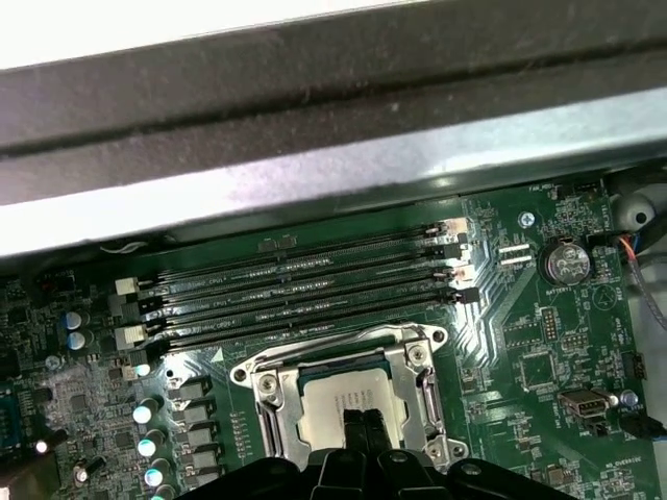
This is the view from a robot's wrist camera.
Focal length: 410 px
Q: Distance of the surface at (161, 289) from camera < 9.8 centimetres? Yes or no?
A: no
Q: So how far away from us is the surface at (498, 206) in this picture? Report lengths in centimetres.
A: Along the camera's viewing axis, the surface at (498, 206) is 19.7 centimetres out.
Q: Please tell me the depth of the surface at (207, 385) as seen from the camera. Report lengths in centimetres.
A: The camera sees the surface at (207, 385) at a depth of 19.0 centimetres.
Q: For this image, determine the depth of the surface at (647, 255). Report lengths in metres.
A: The estimated depth of the surface at (647, 255) from the camera is 0.217 metres.
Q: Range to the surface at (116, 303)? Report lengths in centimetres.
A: Measured from the camera, the surface at (116, 303) is 18.2 centimetres away.
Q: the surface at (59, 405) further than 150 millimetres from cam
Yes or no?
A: yes
